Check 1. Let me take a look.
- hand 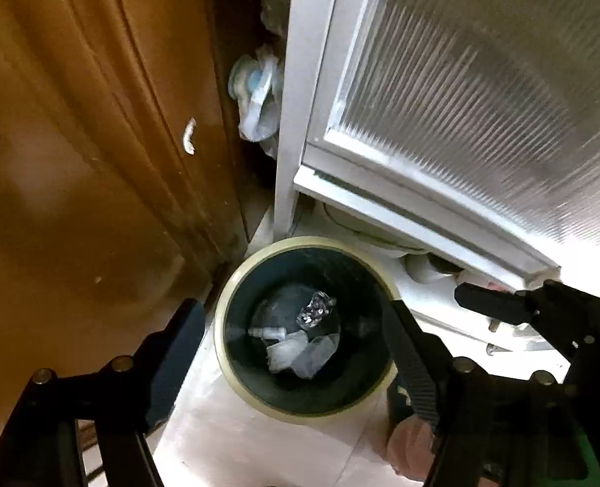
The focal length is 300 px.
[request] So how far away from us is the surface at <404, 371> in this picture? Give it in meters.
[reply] roughly 0.092 m
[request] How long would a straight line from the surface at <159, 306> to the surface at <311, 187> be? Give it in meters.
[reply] roughly 0.184 m
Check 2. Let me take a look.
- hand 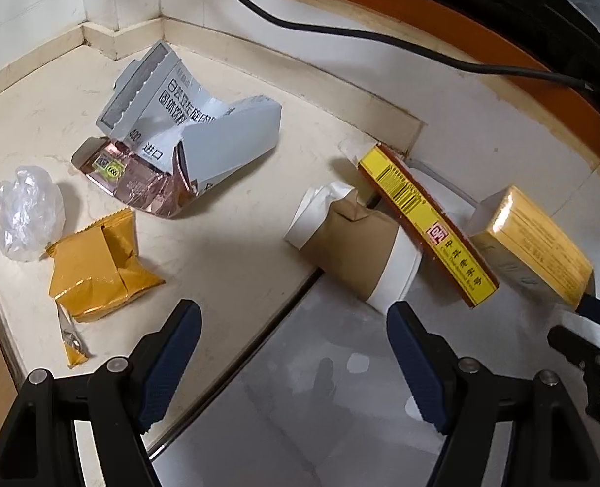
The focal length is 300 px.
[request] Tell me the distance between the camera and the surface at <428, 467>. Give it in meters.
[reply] roughly 0.136 m
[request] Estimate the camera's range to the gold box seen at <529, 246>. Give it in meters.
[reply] roughly 0.168 m
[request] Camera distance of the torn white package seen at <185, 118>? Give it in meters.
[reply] roughly 0.227 m
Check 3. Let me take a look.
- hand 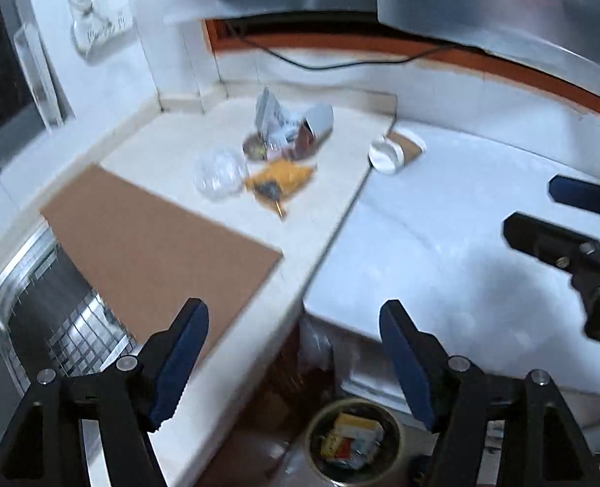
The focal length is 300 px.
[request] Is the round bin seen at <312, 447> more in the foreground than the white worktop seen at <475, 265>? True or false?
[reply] false
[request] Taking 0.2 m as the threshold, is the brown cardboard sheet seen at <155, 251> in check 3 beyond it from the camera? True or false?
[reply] true
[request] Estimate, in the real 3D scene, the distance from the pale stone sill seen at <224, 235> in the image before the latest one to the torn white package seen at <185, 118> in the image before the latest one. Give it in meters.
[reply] roughly 0.114 m
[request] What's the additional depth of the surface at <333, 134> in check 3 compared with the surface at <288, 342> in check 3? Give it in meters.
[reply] roughly 0.119 m
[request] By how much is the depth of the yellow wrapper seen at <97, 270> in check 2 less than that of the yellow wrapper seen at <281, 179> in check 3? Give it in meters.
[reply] 0.231 m
